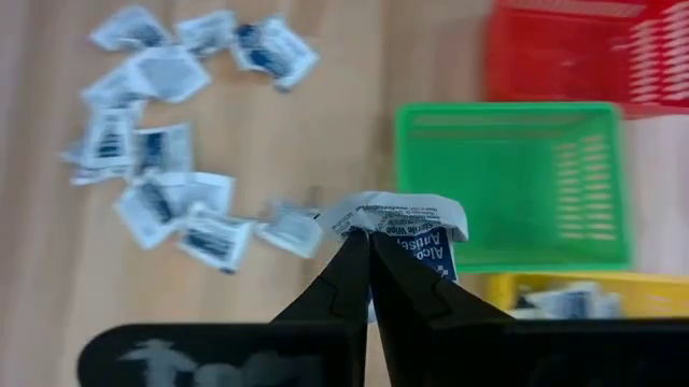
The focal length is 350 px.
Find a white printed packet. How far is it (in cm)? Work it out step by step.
Position in the image: (170, 76)
Opposite edges: (139, 92), (192, 56)
Span in pixels = √((192 − 139)² + (92 − 56)²) = 64 px
Real span ≈ 5.3 cm
Depth = focal length × real span ÷ span in pixels = 350 × 5.3 ÷ 64 = 29.0 cm
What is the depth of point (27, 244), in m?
0.293
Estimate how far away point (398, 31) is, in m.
0.304
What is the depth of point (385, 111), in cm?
30.2
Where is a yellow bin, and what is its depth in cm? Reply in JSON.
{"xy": [654, 295], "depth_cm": 26.4}
